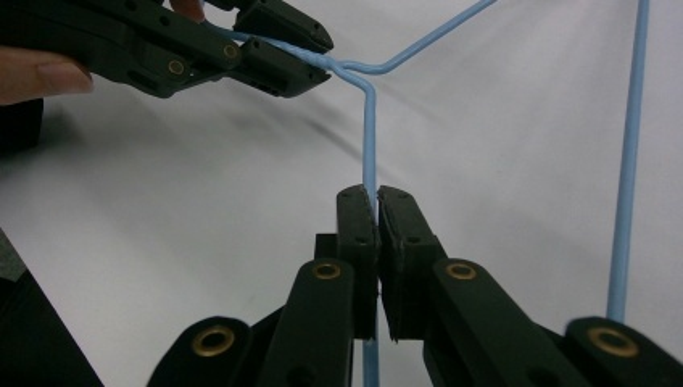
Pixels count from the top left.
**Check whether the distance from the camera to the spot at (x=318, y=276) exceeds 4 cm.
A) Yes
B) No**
A

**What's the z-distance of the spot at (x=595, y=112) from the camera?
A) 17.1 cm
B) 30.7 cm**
A

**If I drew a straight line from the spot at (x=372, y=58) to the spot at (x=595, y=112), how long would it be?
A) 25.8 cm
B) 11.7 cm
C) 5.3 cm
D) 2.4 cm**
B

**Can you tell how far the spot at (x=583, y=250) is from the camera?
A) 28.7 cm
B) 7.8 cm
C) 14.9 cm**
C

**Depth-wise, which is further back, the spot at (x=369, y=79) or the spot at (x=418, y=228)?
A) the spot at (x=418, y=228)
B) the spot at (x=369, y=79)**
B

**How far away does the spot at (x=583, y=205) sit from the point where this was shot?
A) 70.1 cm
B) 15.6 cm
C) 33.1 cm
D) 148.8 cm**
B

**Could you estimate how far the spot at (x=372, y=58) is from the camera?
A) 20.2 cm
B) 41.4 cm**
A

